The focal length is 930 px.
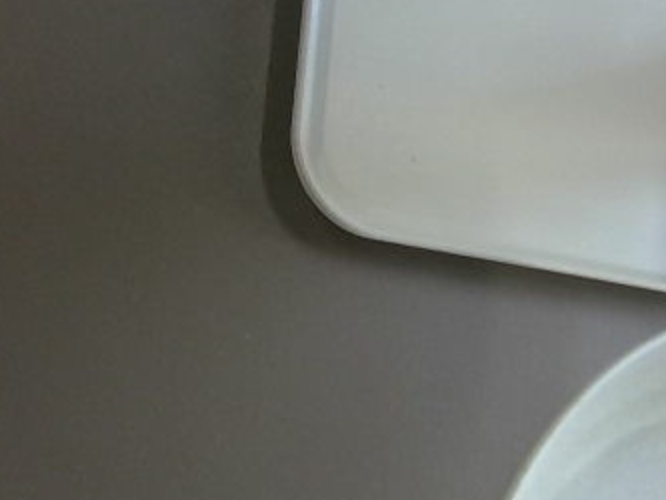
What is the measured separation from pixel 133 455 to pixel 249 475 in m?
0.04

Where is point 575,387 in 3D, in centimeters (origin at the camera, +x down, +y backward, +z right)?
(5.6, -37.7, 9.9)

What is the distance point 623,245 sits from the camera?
39.4cm

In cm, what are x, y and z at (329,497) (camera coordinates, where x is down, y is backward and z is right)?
(8.8, -32.5, -0.1)

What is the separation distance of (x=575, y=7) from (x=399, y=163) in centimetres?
11.5

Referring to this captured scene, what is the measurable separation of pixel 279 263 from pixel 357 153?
52 mm

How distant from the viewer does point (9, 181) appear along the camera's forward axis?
0.30m

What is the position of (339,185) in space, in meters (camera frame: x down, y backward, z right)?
(-0.024, -0.342, 0.002)

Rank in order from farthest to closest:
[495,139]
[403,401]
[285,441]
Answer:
[495,139]
[403,401]
[285,441]

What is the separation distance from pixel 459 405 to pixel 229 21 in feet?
0.54

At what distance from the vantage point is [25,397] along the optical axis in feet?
0.95

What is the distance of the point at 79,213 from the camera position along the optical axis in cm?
30.4

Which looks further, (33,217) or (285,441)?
(285,441)

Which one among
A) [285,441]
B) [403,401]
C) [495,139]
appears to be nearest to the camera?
[285,441]

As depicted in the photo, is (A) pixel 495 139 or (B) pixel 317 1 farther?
(A) pixel 495 139

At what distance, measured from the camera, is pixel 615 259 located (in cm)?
39.1

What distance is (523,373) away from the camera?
1.203ft

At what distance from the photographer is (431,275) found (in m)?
0.35

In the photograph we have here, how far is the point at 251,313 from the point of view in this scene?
1.059ft

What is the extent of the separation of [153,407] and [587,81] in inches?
8.98

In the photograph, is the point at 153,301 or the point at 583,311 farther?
the point at 583,311

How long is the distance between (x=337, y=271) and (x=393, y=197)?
36 millimetres

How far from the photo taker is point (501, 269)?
1.211 ft
